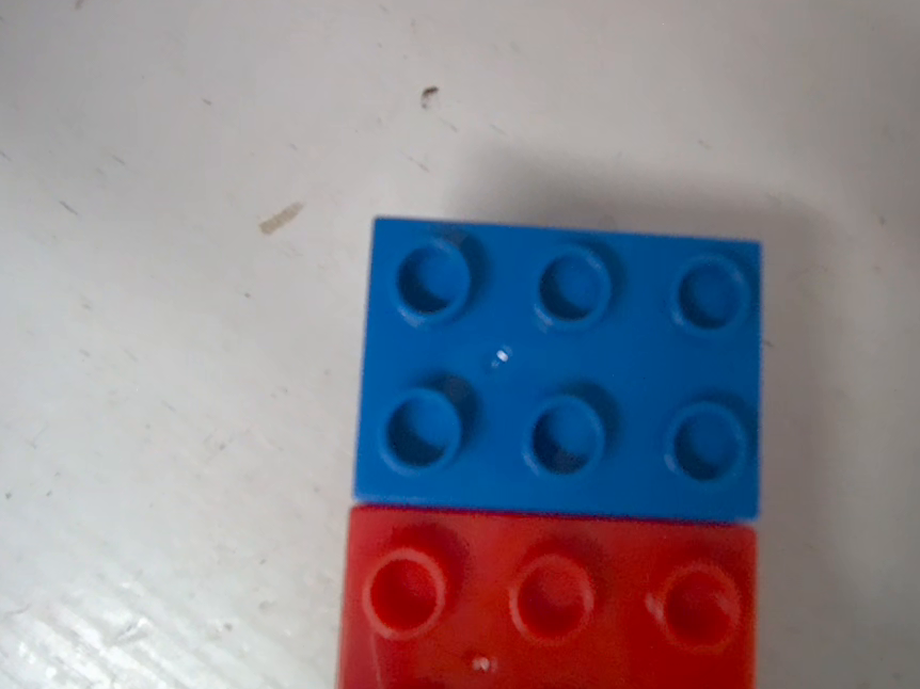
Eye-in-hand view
the red brick at [546, 660] camera distance (inches) ... 3.0
longest extent of the blue brick at [559, 367] (inches) ... 1.8
the blue brick at [559, 367] depth from viewpoint (inches) ... 3.1
